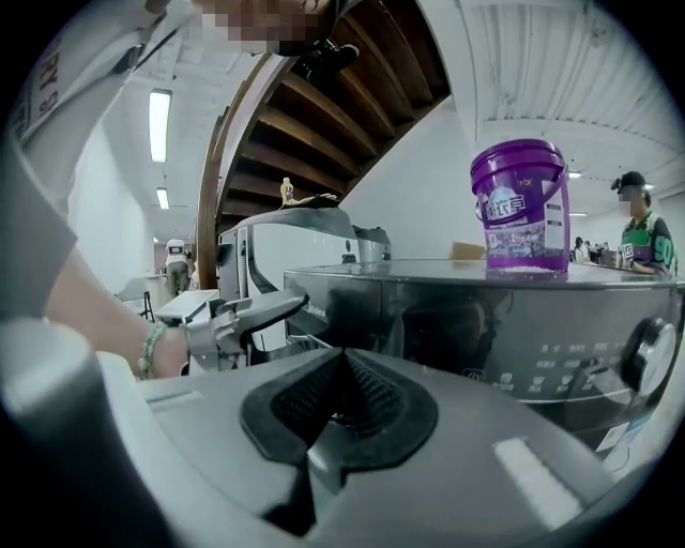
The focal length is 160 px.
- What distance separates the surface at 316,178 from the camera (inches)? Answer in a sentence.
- Relative to the camera, the surface at 316,178 sits at a depth of 55.6 in.
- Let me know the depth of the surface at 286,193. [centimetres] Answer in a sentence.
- The range from the camera to the surface at 286,193 is 76.1 cm.
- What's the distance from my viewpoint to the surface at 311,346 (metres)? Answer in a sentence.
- The surface at 311,346 is at a depth of 0.215 m.
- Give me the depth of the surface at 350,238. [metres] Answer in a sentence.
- Measured from the camera, the surface at 350,238 is 0.729 m away.
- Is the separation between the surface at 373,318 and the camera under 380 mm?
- yes
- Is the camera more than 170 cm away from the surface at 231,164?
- no
